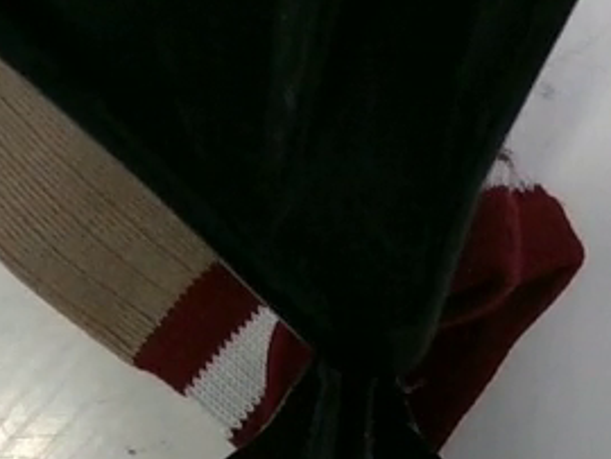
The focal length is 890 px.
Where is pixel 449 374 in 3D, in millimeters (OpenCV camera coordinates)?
(26, 26, 155)

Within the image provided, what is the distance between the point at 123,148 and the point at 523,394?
100 mm

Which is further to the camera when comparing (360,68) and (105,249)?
(105,249)

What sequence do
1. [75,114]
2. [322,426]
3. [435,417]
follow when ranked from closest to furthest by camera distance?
1. [75,114]
2. [322,426]
3. [435,417]

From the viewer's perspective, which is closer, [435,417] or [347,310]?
[347,310]

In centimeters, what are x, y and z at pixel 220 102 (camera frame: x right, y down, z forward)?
(-0.8, -1.3, 9.3)

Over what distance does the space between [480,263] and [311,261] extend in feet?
0.135

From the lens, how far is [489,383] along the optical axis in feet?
0.528

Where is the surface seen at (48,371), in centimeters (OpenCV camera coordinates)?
(-4.4, 2.5, 15.7)

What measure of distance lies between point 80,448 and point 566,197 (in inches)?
3.97

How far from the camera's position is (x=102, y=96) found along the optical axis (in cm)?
8.8

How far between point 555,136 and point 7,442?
4.53 inches

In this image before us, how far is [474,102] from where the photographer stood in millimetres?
96

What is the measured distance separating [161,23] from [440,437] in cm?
9.8

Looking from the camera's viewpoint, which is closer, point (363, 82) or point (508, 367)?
point (363, 82)

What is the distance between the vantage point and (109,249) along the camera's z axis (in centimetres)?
16.1

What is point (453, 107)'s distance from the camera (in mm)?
97

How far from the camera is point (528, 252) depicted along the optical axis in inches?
5.71

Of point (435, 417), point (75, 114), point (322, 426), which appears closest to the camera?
point (75, 114)

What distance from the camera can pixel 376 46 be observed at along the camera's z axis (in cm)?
9.2

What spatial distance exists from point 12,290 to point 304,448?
79 mm

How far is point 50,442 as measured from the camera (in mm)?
155

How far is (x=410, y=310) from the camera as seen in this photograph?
4.23 inches
